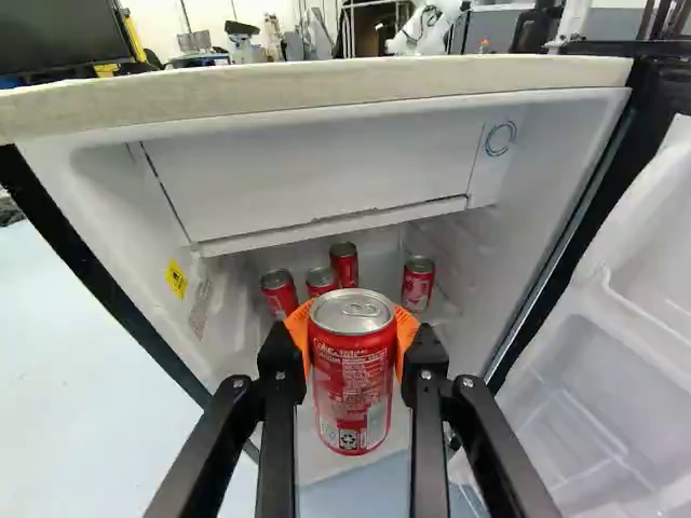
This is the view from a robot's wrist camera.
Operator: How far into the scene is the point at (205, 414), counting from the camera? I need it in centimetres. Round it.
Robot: 11 centimetres.
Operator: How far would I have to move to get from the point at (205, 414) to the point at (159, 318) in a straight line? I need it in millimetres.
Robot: 149 millimetres.
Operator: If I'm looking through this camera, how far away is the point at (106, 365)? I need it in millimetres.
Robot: 841 millimetres.
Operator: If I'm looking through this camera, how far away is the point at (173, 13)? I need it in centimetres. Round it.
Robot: 436 centimetres.
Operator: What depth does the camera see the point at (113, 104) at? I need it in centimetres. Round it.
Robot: 13 centimetres.
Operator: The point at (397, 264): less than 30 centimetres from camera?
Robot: No.
